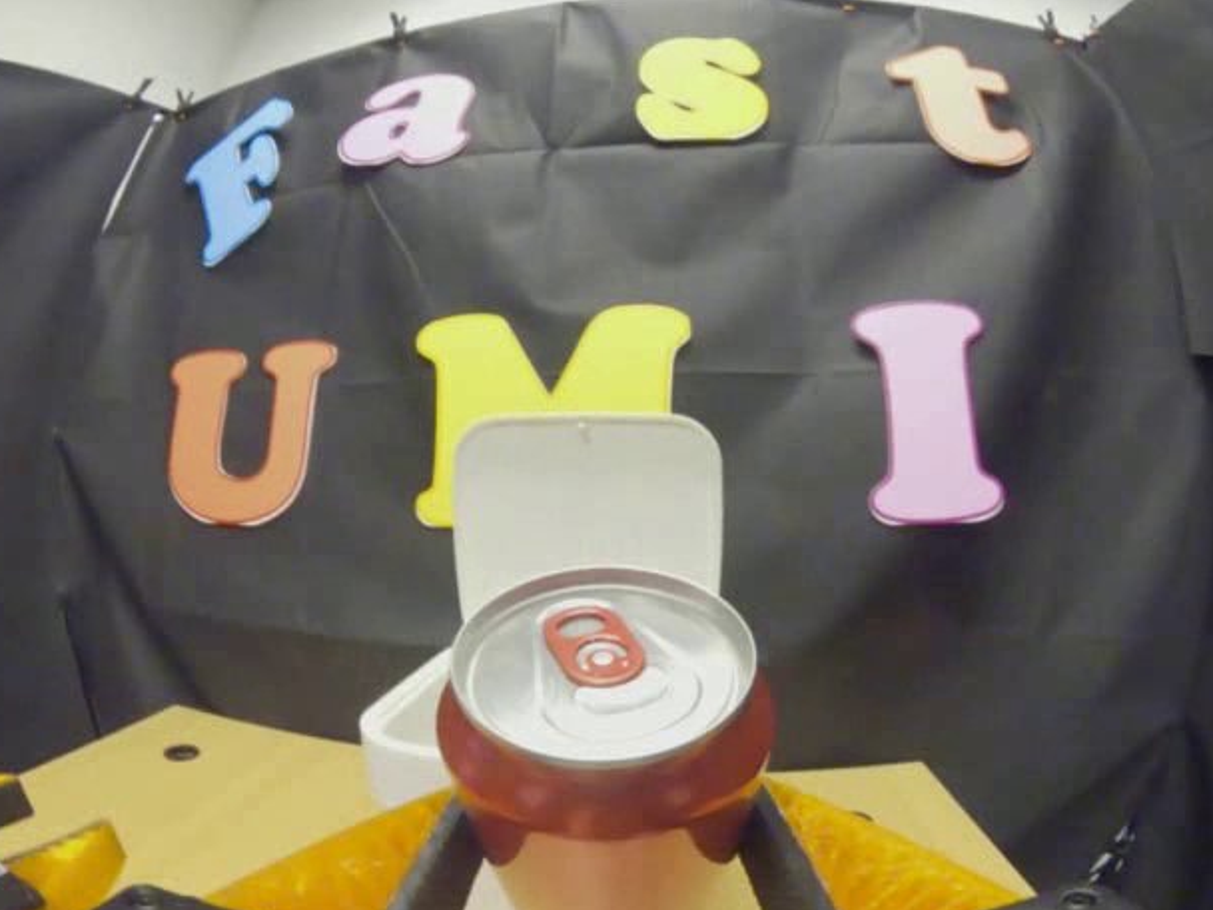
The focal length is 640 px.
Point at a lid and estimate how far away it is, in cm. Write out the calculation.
Position in the image: (587, 493)
Edge pixels: (453, 518), (720, 499)
Size in pixels = sqrt((720 - 453)**2 + (518 - 499)**2) = 268 px
Actual size ~ 19.3 cm
Distance = focal length * actual size / size in pixels = 640 * 19.3 / 268 = 46.1 cm
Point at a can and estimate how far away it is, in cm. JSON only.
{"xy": [605, 733], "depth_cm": 9.5}
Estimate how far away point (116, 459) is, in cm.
81.9
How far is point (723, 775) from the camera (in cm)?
10.0
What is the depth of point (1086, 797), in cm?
63.7
